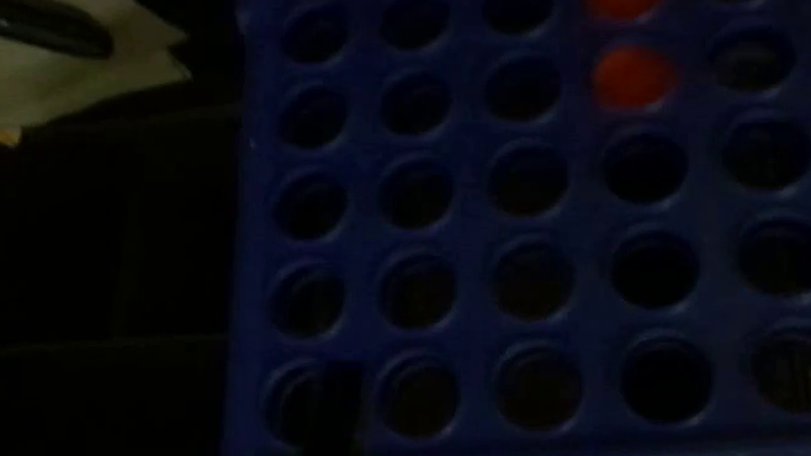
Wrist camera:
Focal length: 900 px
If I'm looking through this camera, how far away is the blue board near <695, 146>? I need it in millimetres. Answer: Approximately 263 mm.
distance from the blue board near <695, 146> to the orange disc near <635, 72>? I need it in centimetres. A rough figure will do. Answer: Around 3 cm, point to point.
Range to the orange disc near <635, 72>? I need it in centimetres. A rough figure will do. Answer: The orange disc near <635, 72> sits about 28 cm away.
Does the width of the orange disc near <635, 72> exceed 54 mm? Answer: no
